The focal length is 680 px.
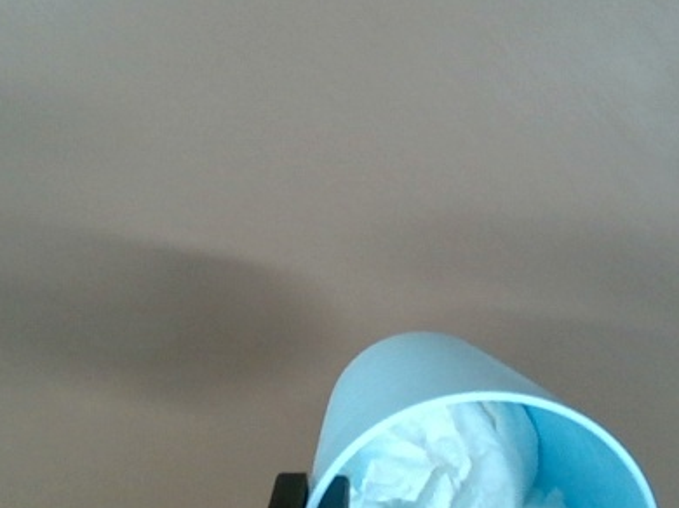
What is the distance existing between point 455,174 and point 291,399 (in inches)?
5.30

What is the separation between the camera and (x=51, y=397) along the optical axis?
0.326 meters

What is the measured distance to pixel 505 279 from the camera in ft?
1.062

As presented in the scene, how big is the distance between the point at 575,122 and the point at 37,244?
25.1cm

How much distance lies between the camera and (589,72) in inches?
11.92

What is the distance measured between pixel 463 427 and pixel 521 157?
0.528 feet

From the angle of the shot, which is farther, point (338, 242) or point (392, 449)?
point (338, 242)

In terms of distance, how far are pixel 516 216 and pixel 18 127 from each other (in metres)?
0.226

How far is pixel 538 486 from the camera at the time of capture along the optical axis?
0.632 ft

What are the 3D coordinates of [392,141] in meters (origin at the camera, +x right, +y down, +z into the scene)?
(0.024, -0.050, 0.306)

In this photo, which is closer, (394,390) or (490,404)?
(394,390)

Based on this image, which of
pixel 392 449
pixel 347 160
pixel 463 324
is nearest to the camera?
pixel 392 449

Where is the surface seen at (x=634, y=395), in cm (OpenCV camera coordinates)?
(15.3, 7.3, 34.1)

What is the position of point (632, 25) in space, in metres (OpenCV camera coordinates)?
(0.130, -0.101, 0.299)

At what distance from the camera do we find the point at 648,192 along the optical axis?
317 mm

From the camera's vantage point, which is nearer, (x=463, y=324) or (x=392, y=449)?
(x=392, y=449)

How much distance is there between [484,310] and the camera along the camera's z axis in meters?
0.327

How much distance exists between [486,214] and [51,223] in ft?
0.652

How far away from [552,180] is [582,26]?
0.068 meters

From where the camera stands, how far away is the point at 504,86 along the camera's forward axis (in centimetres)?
30.2

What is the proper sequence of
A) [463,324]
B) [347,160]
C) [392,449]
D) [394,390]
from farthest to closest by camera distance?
[463,324]
[347,160]
[392,449]
[394,390]

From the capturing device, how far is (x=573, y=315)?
1.081ft

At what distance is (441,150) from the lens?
30.8 cm
